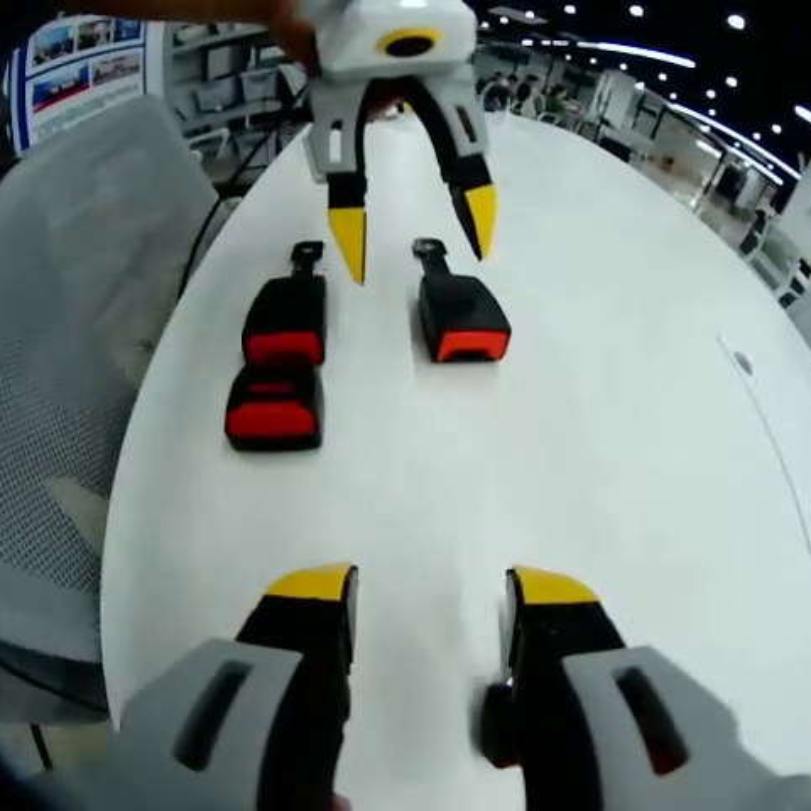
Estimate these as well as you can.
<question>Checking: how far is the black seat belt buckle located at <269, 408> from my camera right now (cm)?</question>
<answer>About 16.0 cm</answer>
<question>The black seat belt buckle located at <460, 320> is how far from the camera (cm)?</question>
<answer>About 20.7 cm</answer>
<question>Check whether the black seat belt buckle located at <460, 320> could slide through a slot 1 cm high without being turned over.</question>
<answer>No</answer>
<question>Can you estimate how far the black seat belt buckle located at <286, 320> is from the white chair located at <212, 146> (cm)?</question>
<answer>About 248.9 cm</answer>
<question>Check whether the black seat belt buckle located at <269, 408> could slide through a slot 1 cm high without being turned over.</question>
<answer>No</answer>
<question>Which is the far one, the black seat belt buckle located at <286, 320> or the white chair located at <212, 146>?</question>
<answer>The white chair</answer>
